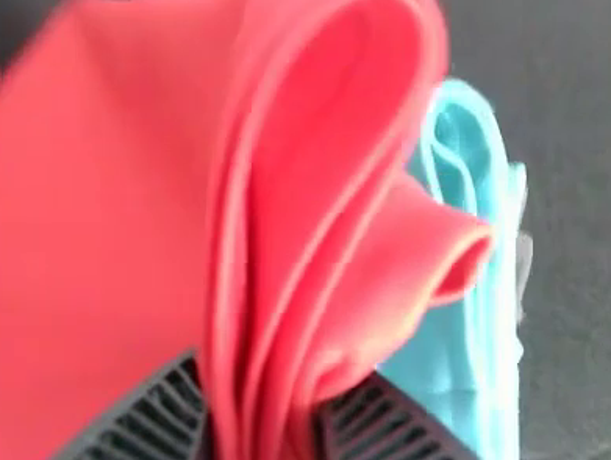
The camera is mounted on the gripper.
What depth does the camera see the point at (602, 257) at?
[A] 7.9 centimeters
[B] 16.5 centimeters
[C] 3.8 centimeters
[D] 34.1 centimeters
D
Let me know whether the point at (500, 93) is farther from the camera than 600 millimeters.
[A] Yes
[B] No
B
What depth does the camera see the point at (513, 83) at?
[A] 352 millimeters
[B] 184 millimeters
A
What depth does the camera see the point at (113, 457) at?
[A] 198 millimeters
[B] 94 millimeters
B
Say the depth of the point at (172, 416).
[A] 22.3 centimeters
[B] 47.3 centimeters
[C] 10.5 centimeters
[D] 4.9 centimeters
C
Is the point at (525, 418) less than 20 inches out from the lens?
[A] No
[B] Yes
B
